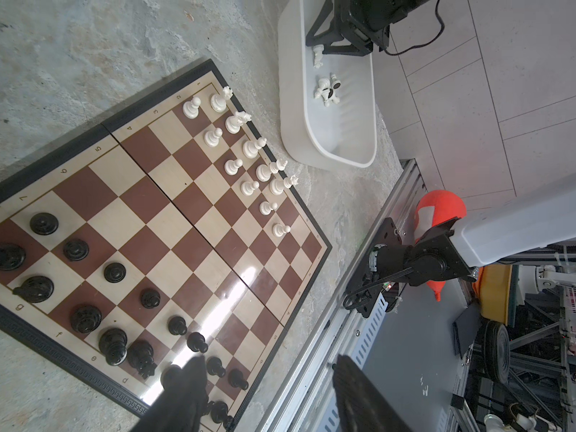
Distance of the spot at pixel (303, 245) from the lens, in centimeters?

34.6 cm

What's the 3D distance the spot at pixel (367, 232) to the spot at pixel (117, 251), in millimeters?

418 mm

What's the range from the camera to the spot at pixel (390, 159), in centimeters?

58.5 cm

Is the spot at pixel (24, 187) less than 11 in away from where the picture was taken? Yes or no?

Yes

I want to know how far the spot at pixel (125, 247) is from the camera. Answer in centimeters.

20.2 cm

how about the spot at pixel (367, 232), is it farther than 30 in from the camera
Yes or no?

No

